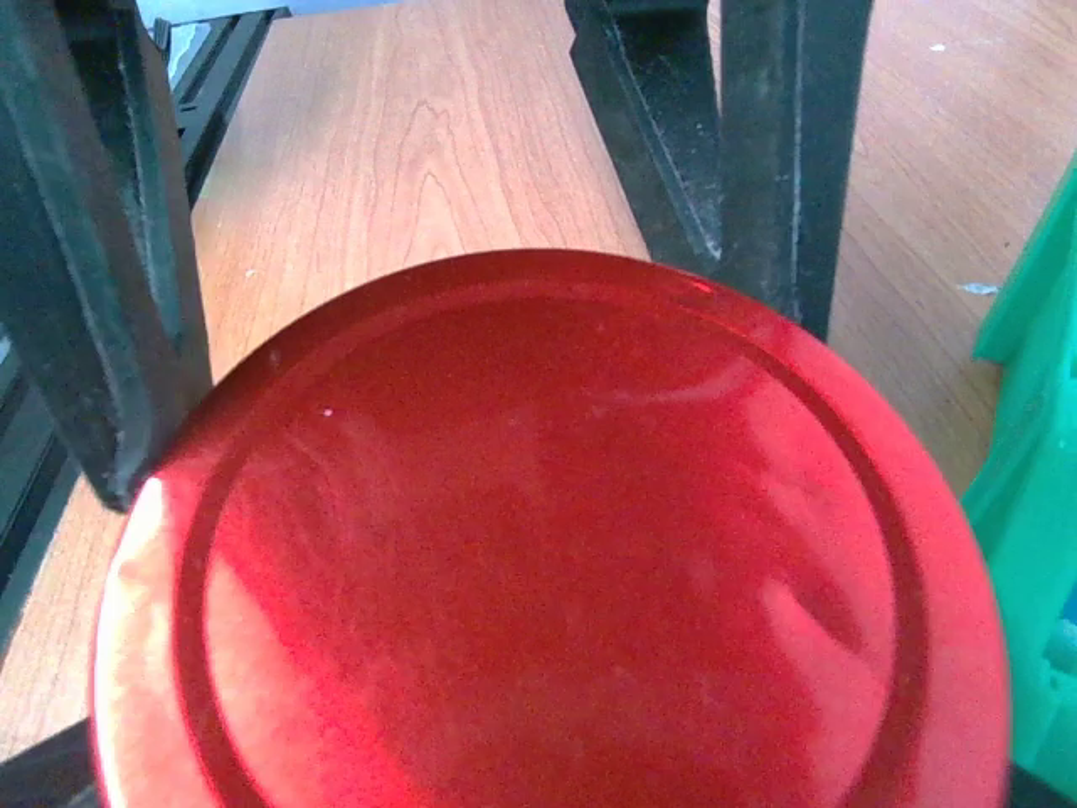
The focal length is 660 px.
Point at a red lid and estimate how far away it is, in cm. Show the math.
Position in the image: (535, 529)
Endpoints: (127, 529), (968, 529)
Apparent size = 968 - 127 = 841 px
True size: about 7.5 cm
Depth = focal length * true size / apparent size = 660 * 7.5 / 841 = 5.9 cm
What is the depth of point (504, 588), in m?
0.06
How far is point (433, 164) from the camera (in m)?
0.34
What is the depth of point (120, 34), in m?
0.08
